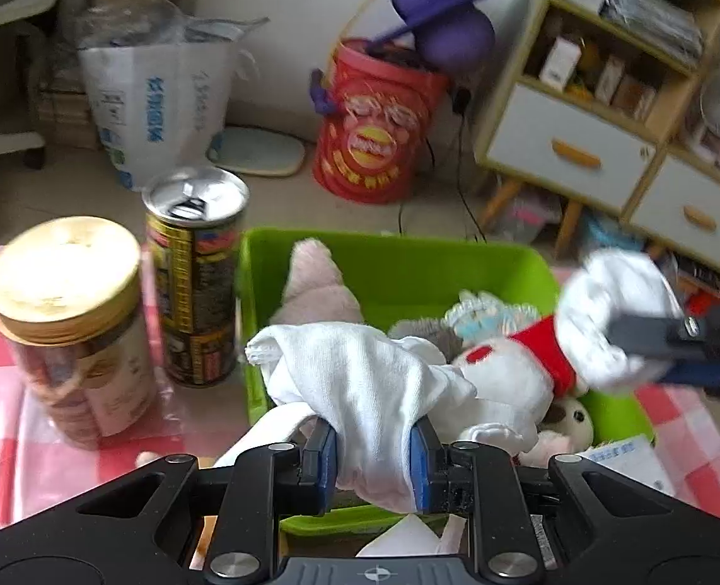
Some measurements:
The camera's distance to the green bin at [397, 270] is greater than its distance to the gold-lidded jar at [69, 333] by 18.7 centimeters.
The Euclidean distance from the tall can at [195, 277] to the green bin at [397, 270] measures 17.8 centimeters.
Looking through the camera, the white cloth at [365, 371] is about 13.6 centimeters away.
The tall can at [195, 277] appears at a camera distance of 23.2 centimeters.
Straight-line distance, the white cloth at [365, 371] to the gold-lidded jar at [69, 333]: 14.0 centimeters.
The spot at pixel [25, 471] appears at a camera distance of 21.3 centimeters.
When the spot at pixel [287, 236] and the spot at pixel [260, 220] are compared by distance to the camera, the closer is the spot at pixel [287, 236].
